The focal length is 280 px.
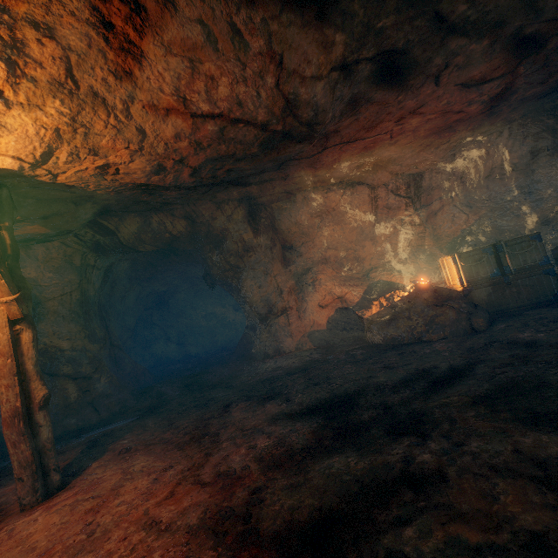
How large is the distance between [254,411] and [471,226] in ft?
31.9

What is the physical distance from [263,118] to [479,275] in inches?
271

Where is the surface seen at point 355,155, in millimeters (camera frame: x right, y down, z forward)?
(2113, -3417, 7727)

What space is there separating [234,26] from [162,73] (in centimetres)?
110

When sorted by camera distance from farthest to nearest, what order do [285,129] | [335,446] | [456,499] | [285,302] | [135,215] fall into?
1. [285,302]
2. [135,215]
3. [285,129]
4. [335,446]
5. [456,499]

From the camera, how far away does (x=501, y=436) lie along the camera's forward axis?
2541 mm

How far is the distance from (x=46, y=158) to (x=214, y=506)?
16.6 feet

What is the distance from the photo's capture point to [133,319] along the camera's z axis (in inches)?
546

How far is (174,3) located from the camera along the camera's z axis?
3.17 meters

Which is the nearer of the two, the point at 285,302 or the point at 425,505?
the point at 425,505

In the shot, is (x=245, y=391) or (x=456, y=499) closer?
(x=456, y=499)

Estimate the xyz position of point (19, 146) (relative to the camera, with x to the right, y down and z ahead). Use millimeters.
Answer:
(-3534, -1799, 3801)

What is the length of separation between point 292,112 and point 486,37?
11.1 ft

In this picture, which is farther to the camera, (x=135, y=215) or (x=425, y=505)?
(x=135, y=215)

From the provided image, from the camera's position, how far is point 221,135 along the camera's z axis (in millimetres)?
4660

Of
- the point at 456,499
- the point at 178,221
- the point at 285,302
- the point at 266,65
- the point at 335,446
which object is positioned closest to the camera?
the point at 456,499

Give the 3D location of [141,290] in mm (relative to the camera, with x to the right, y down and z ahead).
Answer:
(-6791, 582, 13797)

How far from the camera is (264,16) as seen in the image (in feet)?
10.9

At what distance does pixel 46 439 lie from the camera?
4.01m

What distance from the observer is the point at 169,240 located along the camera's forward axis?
903 centimetres

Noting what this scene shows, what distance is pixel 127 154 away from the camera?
458 cm

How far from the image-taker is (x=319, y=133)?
4.93 m

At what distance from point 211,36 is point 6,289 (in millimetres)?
4324
